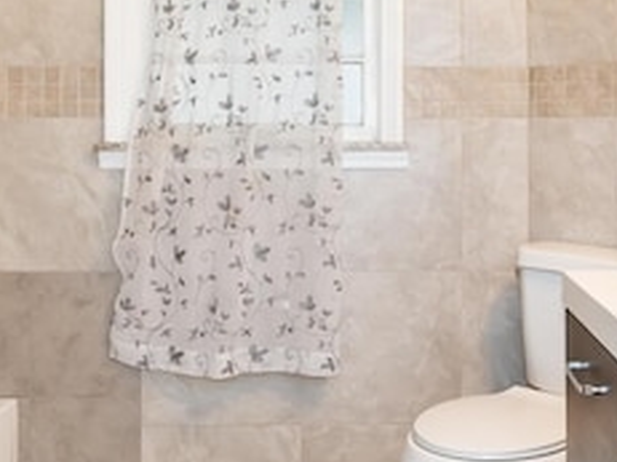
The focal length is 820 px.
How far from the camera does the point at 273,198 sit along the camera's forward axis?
8.25ft

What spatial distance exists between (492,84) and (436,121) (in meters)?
0.21

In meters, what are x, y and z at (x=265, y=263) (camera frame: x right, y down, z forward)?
(-0.12, 0.09, 2.54)

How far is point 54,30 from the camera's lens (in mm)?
2578

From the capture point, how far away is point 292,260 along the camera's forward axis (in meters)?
2.53

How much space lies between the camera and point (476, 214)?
2.51 meters

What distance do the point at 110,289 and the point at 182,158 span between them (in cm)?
48

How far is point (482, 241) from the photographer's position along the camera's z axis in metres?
2.52

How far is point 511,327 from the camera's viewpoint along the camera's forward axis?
2530mm

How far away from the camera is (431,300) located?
2.56 m

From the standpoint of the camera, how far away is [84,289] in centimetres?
267

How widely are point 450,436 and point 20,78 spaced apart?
168 cm

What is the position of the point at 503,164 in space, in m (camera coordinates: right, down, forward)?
(0.61, -0.21, 2.49)

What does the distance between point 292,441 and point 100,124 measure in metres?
1.15

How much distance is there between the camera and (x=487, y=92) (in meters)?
2.47

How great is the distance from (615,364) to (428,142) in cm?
147

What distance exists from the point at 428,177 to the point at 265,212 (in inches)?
20.1

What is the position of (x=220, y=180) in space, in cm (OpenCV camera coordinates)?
(-26, -16, 253)
